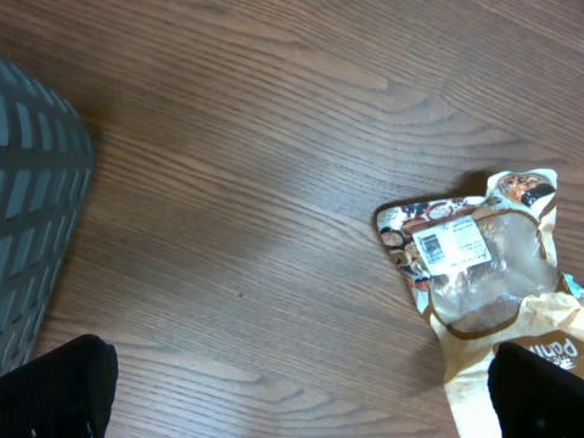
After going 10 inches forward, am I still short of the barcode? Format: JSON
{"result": false}
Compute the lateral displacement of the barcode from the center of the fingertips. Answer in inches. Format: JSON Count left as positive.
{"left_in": -4.3}
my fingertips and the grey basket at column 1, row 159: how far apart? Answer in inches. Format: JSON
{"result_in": 6.4}
